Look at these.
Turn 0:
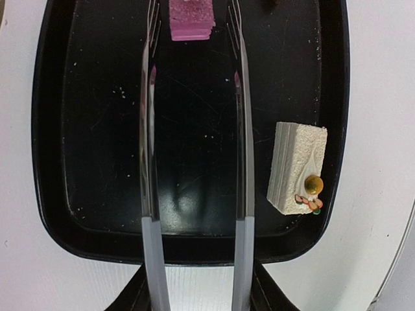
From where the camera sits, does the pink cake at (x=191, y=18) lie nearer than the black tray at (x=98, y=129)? yes
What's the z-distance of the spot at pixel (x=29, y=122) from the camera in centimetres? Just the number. 15.0
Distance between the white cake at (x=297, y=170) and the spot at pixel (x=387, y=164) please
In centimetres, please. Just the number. 15.3
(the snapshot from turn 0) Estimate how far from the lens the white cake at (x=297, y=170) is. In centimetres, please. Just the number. 14.3
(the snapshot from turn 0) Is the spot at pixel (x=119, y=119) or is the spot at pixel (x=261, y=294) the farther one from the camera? spot at pixel (x=119, y=119)
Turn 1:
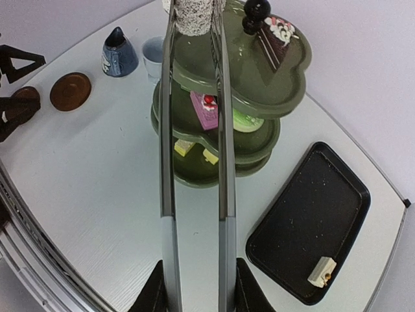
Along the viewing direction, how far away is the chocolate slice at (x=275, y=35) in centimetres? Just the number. 23.6
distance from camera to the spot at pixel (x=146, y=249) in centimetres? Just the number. 38.9
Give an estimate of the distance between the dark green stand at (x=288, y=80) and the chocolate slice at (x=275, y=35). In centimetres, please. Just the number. 5.8
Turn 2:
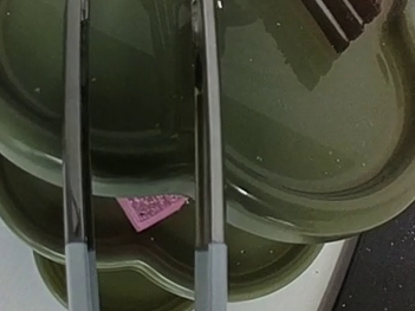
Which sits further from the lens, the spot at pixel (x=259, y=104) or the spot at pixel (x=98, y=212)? spot at pixel (x=98, y=212)
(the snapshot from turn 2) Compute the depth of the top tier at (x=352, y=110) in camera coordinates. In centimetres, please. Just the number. 13.9
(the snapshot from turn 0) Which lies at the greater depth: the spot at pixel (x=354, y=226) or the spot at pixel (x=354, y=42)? spot at pixel (x=354, y=226)
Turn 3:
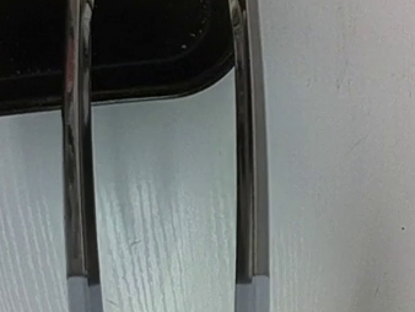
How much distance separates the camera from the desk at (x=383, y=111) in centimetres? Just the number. 21.3
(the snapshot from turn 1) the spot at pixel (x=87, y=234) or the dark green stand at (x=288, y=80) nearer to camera dark green stand at (x=288, y=80)
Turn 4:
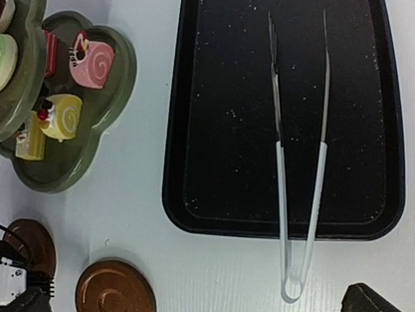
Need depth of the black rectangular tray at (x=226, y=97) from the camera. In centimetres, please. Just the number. 37.7
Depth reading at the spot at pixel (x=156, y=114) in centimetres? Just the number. 40.3
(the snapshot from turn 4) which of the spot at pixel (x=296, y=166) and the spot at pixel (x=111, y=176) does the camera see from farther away spot at pixel (x=111, y=176)
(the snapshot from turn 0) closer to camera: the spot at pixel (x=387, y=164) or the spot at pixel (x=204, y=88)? spot at pixel (x=204, y=88)
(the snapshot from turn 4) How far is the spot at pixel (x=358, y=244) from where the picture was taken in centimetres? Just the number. 30.5
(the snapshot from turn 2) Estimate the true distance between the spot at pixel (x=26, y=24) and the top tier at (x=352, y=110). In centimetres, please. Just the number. 11.6
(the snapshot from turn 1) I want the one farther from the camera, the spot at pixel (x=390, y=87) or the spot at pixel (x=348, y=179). spot at pixel (x=348, y=179)
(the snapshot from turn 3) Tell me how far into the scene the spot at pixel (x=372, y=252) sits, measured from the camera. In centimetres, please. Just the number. 23.1
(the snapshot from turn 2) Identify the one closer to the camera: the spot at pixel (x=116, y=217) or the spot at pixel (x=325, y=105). spot at pixel (x=325, y=105)
